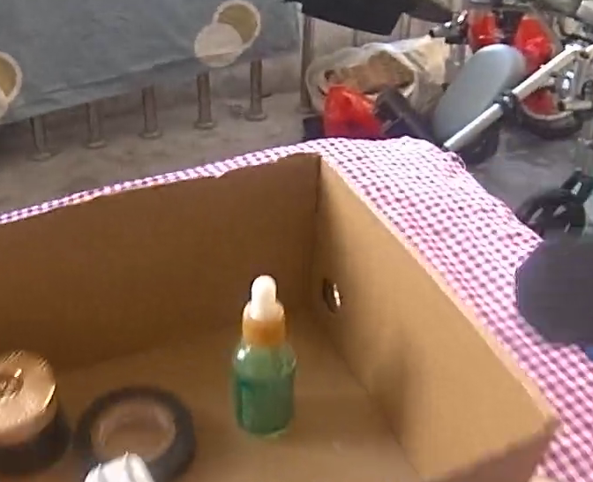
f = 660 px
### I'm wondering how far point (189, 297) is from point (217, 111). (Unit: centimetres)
142.8 centimetres

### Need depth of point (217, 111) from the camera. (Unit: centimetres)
175.9 centimetres

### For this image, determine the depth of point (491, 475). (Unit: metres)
0.228 metres

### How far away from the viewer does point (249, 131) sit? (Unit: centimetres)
172.0 centimetres

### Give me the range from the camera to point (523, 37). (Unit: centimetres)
155.9 centimetres

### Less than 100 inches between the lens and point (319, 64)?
Yes

